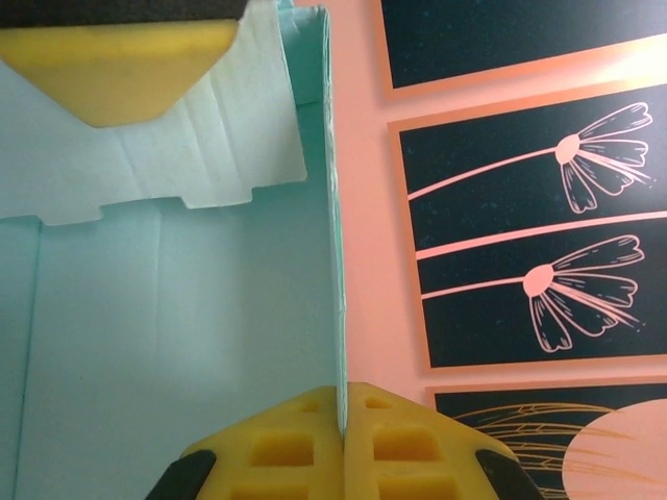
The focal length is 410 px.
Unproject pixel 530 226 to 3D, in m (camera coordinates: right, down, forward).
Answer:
(0.218, -0.031, 0.451)

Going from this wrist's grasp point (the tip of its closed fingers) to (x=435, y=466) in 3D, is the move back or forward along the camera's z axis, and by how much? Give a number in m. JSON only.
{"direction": "back", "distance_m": 0.034}

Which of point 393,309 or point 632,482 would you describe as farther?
point 632,482

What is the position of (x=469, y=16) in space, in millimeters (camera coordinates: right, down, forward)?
(128, -224, 384)

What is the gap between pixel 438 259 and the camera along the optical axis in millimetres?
483

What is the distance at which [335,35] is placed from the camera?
40.6 centimetres

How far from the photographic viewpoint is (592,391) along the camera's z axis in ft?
1.71

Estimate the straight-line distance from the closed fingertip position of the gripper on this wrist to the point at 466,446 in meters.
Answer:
0.04

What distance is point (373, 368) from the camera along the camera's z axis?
0.56 meters

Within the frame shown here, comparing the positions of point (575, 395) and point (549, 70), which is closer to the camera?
point (549, 70)

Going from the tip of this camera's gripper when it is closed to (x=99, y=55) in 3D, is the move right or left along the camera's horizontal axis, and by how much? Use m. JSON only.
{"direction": "left", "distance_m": 0.037}

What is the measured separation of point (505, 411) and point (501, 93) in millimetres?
407

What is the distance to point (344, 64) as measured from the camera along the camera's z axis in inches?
16.35

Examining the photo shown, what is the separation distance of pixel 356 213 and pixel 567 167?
8.86 inches

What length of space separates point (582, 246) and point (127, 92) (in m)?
0.49

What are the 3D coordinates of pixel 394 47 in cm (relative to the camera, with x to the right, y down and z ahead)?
(6.0, -20.4, 40.3)

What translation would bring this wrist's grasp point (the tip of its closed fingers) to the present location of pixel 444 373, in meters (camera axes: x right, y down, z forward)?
(0.145, 0.123, 0.451)

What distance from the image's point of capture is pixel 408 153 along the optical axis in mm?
441

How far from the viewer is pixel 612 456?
554 mm

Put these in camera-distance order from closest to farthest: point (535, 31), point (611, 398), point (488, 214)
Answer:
point (535, 31), point (488, 214), point (611, 398)

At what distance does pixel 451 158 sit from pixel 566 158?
11.5 centimetres

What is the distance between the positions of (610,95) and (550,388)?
13.92 inches

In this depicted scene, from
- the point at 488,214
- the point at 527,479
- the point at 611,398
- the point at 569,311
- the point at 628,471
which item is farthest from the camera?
the point at 628,471

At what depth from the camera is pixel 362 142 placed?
1.453 ft

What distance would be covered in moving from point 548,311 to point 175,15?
520 mm

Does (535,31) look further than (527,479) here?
Yes

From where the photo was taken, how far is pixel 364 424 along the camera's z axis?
2.84 inches
